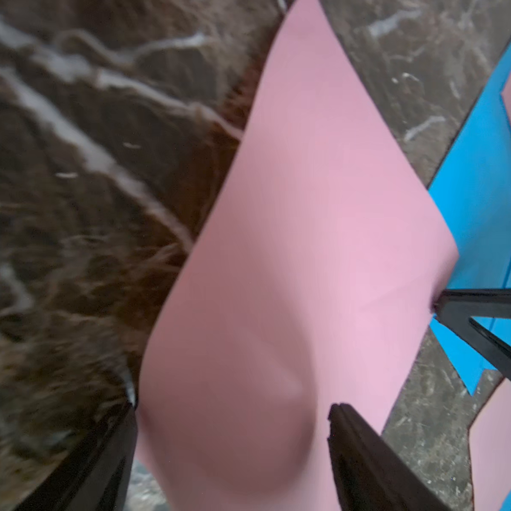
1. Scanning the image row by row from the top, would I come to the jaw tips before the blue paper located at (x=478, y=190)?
No.
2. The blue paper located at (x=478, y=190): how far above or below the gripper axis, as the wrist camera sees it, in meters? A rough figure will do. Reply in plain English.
A correction of 0.04 metres up.
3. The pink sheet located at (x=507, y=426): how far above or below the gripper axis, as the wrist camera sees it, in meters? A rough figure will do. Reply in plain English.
A correction of 0.18 metres down.
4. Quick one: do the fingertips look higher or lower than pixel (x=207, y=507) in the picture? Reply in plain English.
In the picture, the fingertips appear higher than pixel (x=207, y=507).
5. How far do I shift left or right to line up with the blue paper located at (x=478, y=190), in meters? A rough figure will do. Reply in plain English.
0.15 metres to the right, roughly.
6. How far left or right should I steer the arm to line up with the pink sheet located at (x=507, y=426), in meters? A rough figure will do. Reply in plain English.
Probably 0.27 metres to the right.
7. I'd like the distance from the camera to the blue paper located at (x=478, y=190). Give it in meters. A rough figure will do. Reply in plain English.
The camera is 0.17 metres from the blue paper located at (x=478, y=190).
